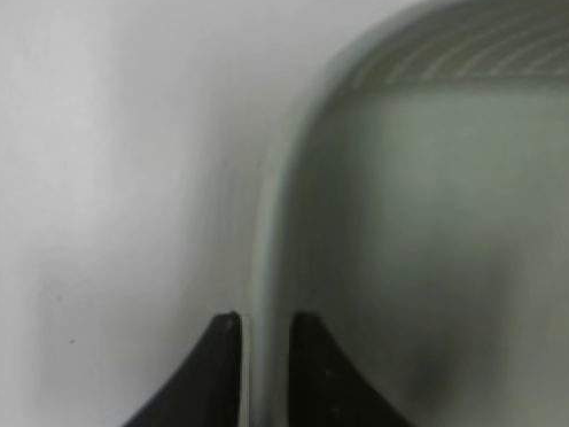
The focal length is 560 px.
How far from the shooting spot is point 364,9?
0.17 metres

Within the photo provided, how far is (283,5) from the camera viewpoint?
6.54 inches

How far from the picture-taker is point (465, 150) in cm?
18.4

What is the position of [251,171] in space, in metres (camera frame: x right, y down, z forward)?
(-0.010, -0.013, 0.173)

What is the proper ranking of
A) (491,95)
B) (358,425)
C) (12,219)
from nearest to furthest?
1. (358,425)
2. (12,219)
3. (491,95)

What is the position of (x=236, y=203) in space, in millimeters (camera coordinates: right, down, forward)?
(-15, -3, 173)

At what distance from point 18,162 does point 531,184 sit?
15.9 cm

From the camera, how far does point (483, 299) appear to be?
0.19 metres

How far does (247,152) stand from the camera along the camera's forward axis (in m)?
0.17

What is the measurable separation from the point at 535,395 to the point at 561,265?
0.05 meters

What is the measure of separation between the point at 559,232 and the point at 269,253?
0.10 meters

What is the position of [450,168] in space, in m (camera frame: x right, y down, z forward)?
(0.053, -0.015, 0.184)

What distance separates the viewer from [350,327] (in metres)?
0.19

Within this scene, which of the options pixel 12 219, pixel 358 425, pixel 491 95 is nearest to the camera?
pixel 358 425

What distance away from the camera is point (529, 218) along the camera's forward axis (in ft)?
0.63

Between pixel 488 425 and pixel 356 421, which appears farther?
pixel 488 425

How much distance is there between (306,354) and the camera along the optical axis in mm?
99

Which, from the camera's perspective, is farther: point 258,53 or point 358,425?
point 258,53

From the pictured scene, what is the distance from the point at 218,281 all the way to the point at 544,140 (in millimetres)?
114

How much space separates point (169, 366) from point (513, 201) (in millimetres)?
123

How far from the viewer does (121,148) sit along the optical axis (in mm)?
163

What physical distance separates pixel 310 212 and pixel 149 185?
0.166ft

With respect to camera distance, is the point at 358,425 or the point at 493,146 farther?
the point at 493,146
